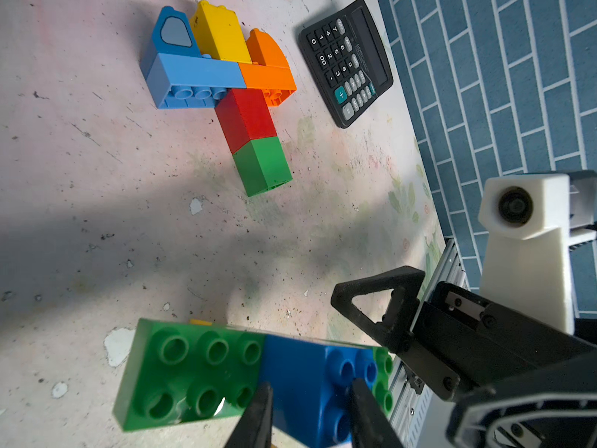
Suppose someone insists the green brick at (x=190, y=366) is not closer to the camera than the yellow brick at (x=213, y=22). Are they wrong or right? wrong
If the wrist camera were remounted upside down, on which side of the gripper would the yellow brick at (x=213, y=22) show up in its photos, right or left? right
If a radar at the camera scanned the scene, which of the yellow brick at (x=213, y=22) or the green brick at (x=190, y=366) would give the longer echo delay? the yellow brick
